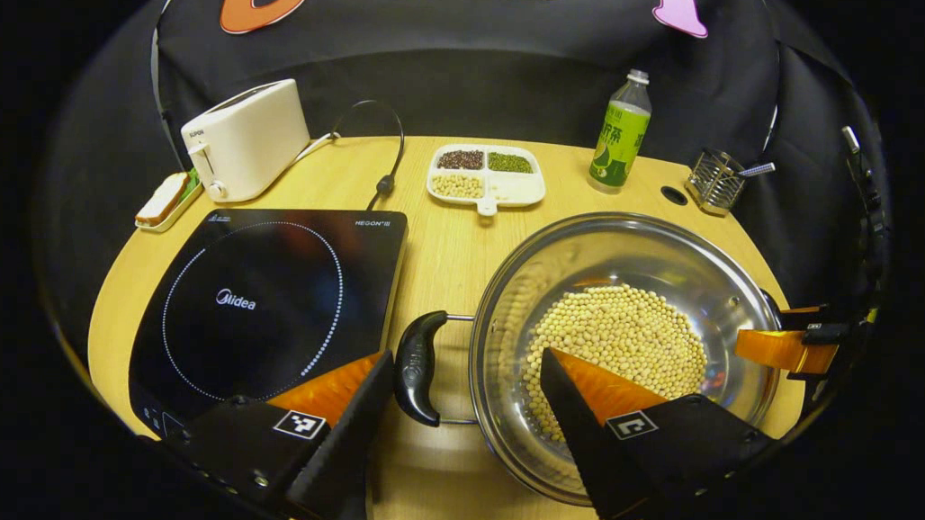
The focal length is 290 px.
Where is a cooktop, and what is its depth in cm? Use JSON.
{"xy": [261, 302], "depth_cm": 16.5}
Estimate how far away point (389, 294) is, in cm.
18.8
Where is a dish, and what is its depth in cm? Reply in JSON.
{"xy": [487, 184], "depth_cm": 35.2}
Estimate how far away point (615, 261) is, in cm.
23.4
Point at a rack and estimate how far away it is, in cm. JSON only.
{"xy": [716, 180], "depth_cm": 33.6}
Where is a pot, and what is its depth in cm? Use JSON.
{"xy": [623, 347], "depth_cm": 19.3}
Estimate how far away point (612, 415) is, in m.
0.077
